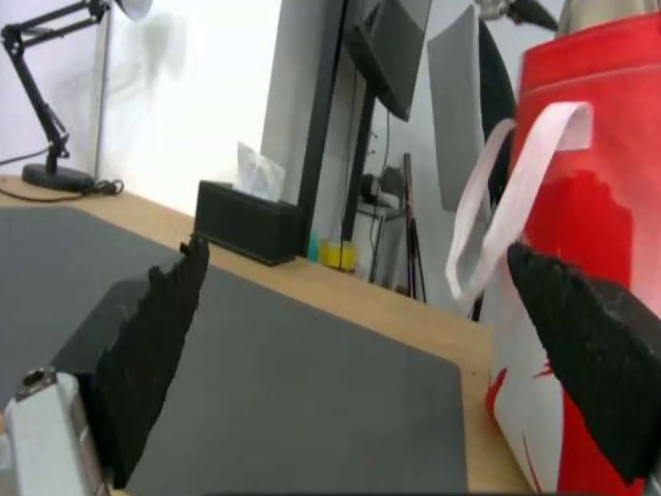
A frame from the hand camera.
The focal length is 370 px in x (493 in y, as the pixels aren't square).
From the viewpoint of this photo, pixel [43, 119] is 0.892 meters away.
Depth comparison of pixel [657, 238] and pixel [264, 310]: the farther is pixel [264, 310].
From the lens, pixel [261, 394] is about 0.374 meters away.
In the real scene, pixel [43, 119] and pixel [264, 310] are separated by 0.756 meters, point to point.
With pixel [382, 423] set to zero depth, pixel [248, 166] sits at 0.410 meters.
Pixel [98, 269] appears at a camera distance of 0.535 meters.
The distance separating pixel [98, 269] and pixel [248, 166] is roughly 0.341 meters.
Going straight from pixel [382, 423] to pixel [657, 238] covers 0.262 meters.
